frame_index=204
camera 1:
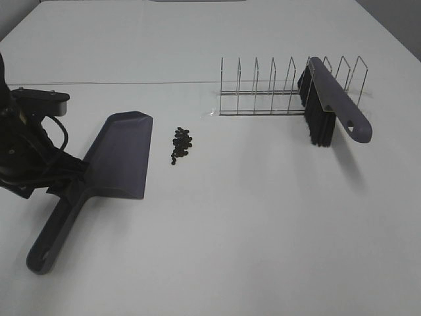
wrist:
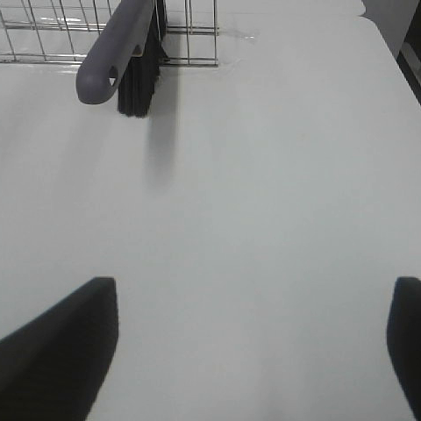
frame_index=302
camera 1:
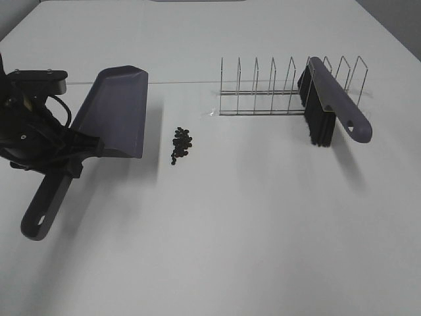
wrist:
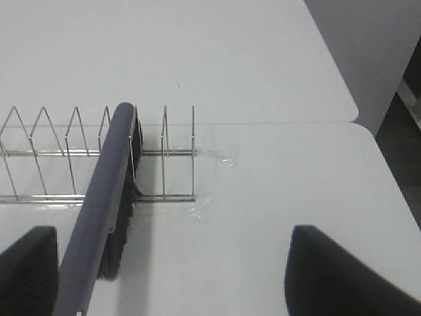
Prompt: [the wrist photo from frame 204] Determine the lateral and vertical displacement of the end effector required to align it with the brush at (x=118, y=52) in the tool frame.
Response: left 0.108 meters and up 0.052 meters

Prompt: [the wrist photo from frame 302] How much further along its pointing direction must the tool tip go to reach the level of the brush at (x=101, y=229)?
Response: 0.235 meters

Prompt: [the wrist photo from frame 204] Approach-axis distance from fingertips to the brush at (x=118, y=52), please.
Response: 0.290 meters

